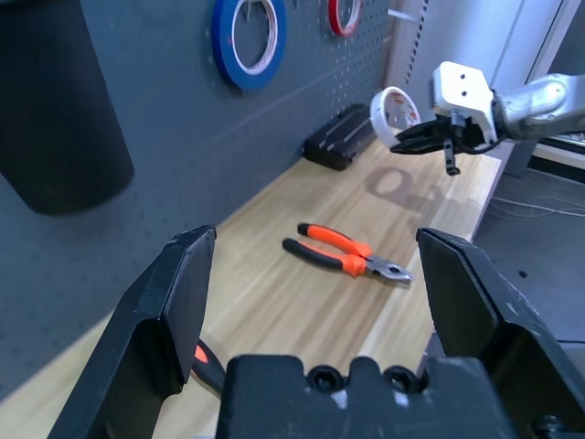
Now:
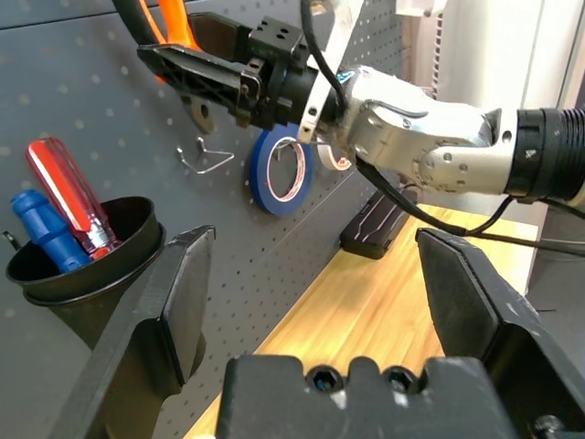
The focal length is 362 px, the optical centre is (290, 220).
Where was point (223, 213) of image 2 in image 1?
[175, 62]
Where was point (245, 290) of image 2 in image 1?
[194, 167]
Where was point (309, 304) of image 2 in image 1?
[263, 203]
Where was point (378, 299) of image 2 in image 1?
[336, 206]
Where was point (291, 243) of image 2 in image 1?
[251, 131]
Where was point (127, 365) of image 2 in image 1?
on the gripper
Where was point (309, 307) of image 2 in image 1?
[263, 207]
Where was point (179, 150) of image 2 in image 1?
out of view
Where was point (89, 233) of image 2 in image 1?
out of view
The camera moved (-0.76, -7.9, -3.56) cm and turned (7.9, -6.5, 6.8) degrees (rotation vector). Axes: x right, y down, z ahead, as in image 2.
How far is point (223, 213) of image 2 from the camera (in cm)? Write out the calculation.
Same point in image 1: (175, 62)
Lens distortion: small
Corrected for the turn = (175, 62) rotated by (-7.9, 6.5, -6.8) degrees = (209, 133)
Parallax in y = 133 - 213 = -80 px
Pixels from centre = 133 - 220 = -87 px
Depth = (focal length × move down - pixels from centre × move ahead) / parallax = (362 × (-7.9) - (-87) × (-3.56)) / (-80) = (-2859.8 - 309.72) / (-80) = -3169.52 / (-80) = 39.6 cm
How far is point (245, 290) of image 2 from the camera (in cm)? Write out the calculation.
Same point in image 1: (194, 167)
Lens distortion: small
Corrected for the turn = (194, 167) rotated by (-7.9, 6.5, -6.8) degrees = (235, 227)
Parallax in y = 227 - 290 = -63 px
Pixels from centre = 227 - 220 = 7 px
Depth = (focal length × move down - pixels from centre × move ahead) / parallax = (362 × (-7.9) - 7 × (-3.56)) / (-63) = (-2859.8 - (-24.92)) / (-63) = -2834.88 / (-63) = 45.0 cm
